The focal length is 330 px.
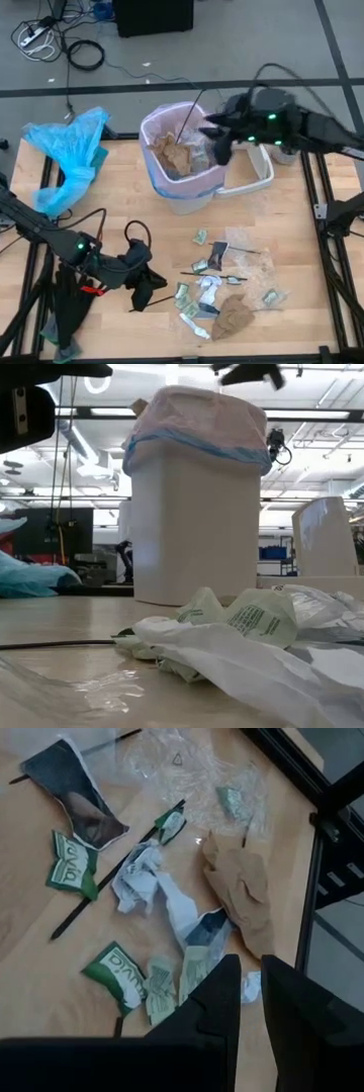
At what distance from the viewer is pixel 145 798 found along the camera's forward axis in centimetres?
33.8

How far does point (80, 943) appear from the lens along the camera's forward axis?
0.247 m

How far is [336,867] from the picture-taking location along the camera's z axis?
624mm

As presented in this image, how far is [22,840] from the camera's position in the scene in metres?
0.255

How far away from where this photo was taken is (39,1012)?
0.217 m

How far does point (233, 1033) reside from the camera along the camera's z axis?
0.069m

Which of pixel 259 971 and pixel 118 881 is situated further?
pixel 259 971

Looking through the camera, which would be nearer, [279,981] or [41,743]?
[279,981]

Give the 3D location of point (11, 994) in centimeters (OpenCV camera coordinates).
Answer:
(-10.3, 5.2, 21.3)

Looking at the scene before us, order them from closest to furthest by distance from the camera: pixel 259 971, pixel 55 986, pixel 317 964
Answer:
1. pixel 55 986
2. pixel 259 971
3. pixel 317 964

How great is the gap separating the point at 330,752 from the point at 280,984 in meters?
3.019

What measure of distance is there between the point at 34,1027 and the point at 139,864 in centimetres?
14.2

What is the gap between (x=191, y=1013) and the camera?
0.067 meters

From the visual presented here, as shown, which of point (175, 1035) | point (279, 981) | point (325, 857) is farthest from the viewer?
point (325, 857)

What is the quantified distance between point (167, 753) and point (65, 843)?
18.9 centimetres

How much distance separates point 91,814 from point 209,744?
237mm

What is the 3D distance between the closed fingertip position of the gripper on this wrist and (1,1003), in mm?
169

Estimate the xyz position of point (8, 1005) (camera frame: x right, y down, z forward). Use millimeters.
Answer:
(-103, 58, 210)

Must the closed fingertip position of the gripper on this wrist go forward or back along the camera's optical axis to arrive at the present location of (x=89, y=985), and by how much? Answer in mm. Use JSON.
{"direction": "forward", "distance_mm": 132}

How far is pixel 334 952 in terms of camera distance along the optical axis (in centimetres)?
174.4

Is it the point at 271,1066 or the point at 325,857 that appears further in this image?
the point at 325,857

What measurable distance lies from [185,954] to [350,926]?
196.2 cm

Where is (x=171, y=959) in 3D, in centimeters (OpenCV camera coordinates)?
(-0.8, 4.1, 27.7)

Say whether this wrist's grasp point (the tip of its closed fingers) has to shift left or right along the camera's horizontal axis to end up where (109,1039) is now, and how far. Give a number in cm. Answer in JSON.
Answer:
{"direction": "left", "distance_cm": 3.2}

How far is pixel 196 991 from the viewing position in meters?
0.078

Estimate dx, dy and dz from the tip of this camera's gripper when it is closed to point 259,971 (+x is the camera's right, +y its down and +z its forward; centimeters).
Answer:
(5.6, 4.2, 22.1)

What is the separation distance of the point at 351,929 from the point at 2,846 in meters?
2.067
